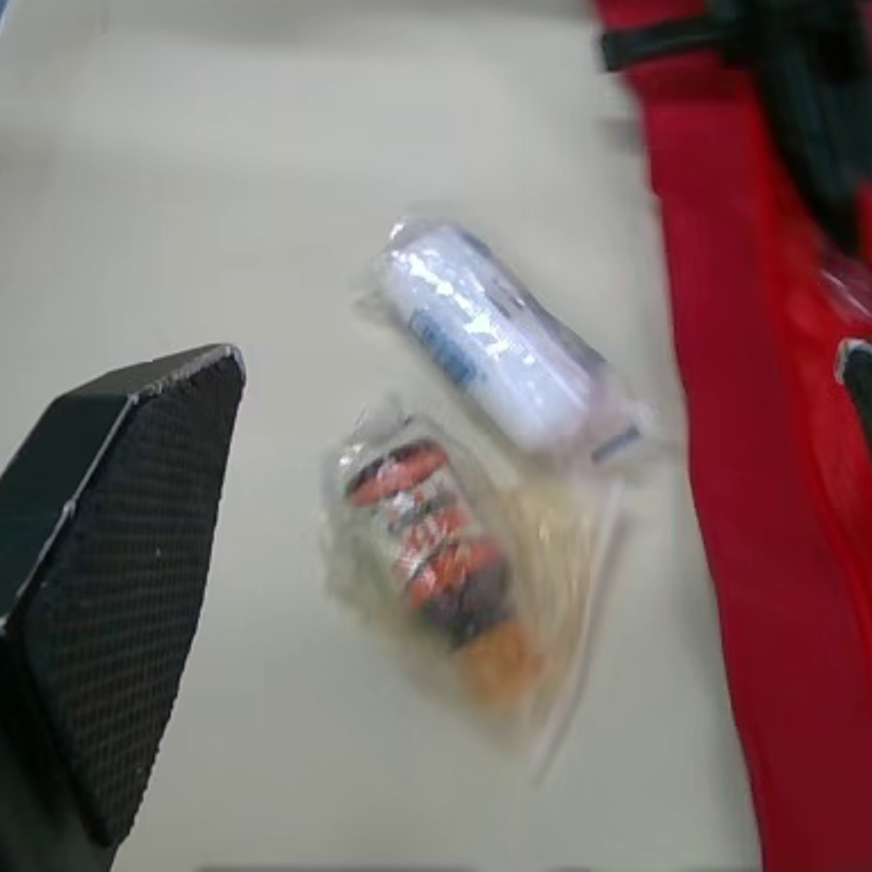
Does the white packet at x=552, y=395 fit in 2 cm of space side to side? No
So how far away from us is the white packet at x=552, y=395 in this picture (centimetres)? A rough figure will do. Depth: 23 cm.
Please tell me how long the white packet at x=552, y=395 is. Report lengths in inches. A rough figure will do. Best guess, 4 in.
